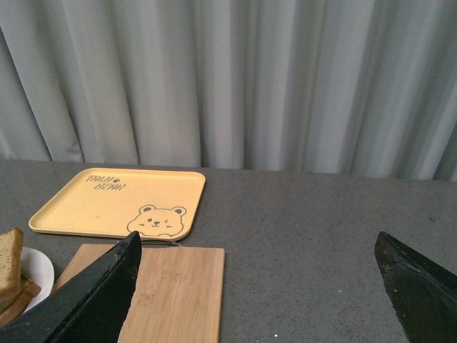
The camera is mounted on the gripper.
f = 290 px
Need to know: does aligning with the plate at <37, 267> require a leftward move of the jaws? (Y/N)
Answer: Y
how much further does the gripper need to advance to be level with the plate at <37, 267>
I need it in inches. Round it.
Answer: 8 in
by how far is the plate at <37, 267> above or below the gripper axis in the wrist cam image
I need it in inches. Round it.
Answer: Down 10 in
